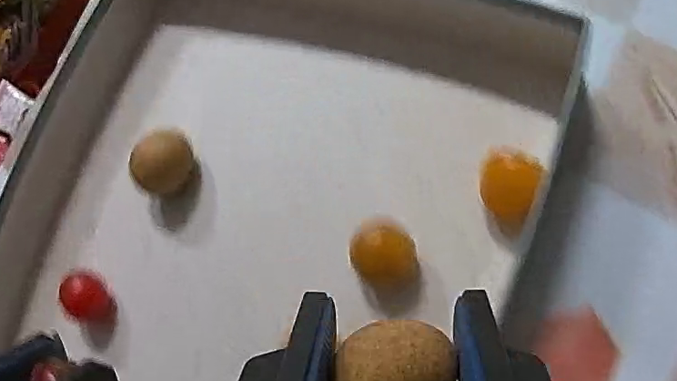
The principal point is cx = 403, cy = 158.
Q1. Give the position of the tangerine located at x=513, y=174 in the camera frame (x right, y down, z forward), in centimetres.
A1. 3.8, 0.2, 17.3

